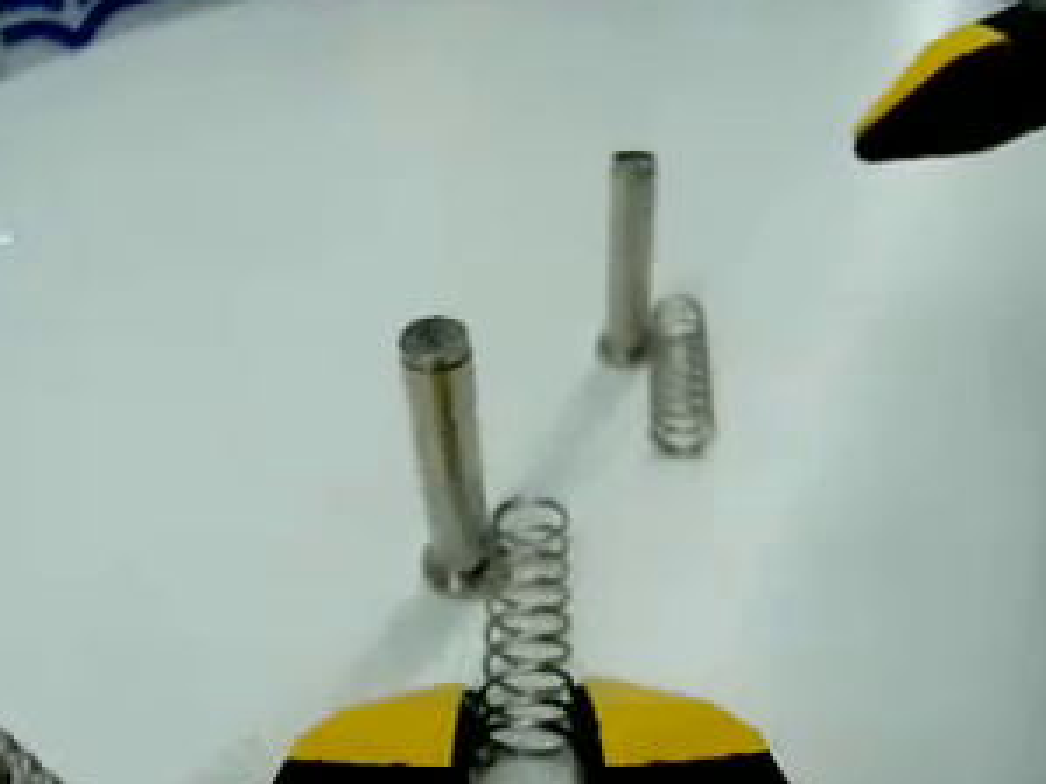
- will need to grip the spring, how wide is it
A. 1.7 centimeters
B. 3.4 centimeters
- A. 1.7 centimeters
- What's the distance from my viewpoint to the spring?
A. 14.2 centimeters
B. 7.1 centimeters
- A. 14.2 centimeters
